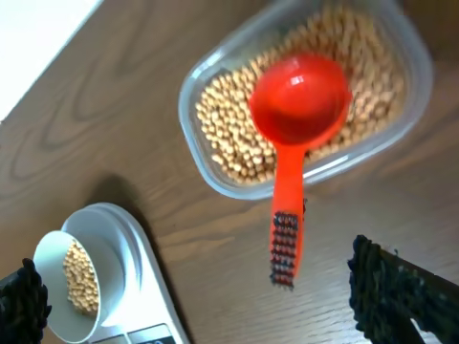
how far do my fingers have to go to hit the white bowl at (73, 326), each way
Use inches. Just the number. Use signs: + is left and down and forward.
[5.1, 9.1, 6.7]
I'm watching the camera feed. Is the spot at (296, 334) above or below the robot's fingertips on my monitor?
Below
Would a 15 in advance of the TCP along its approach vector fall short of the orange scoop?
No
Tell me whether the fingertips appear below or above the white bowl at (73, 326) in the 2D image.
Above
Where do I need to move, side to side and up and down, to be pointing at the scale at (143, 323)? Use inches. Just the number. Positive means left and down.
[2.0, 9.2]
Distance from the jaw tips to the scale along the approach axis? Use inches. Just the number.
6.9
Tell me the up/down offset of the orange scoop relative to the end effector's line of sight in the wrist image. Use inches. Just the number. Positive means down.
-1.0
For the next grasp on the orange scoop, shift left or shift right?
right
